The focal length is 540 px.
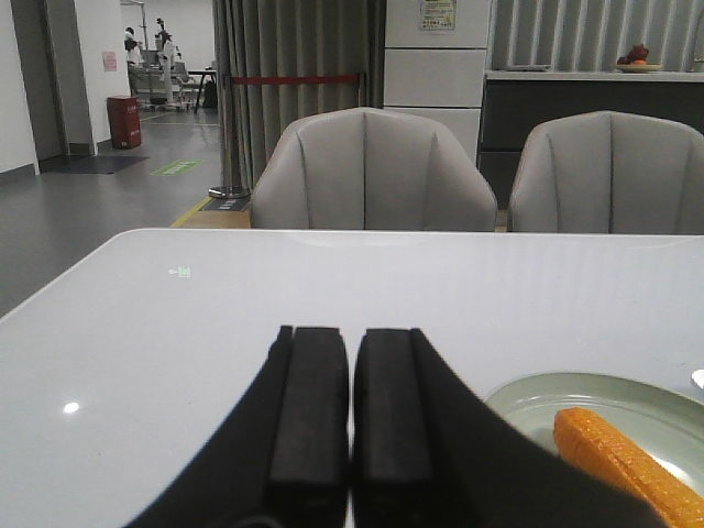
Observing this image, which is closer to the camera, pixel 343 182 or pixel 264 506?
pixel 264 506

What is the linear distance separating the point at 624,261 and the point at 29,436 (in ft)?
2.368

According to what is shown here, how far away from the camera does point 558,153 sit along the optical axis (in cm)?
114.4

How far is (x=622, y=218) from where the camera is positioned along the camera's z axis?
1.159 m

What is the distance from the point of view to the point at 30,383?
18.43 inches

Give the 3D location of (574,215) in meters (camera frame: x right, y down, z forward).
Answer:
(0.470, -0.052, 1.150)

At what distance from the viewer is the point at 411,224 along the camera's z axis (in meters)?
1.140

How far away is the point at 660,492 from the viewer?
0.966 ft

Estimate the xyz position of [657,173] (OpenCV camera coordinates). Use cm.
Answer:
(63.2, -13.8, 112.9)

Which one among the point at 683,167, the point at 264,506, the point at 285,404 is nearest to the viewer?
the point at 264,506

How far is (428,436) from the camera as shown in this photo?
8.3 cm

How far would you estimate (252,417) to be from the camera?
8.2 cm

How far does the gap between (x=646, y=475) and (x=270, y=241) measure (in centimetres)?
60.4

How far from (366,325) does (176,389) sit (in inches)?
7.98

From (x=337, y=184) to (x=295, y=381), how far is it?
3.463 ft

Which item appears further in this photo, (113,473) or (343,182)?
(343,182)

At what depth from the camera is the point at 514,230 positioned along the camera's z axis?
42.51 inches

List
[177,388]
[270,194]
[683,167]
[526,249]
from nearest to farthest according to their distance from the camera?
[177,388], [526,249], [270,194], [683,167]

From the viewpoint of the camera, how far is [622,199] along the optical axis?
45.52 inches

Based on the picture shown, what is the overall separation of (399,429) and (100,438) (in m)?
0.391

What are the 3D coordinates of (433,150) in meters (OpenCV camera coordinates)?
(0.169, -0.186, 1.123)

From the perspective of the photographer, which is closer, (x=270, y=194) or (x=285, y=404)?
(x=285, y=404)

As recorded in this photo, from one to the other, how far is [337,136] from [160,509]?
1103 mm
